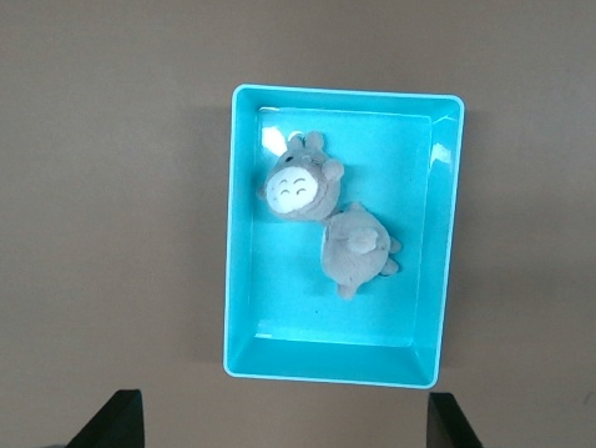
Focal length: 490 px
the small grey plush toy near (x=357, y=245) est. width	8.5 cm
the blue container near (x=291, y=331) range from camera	64.5 cm
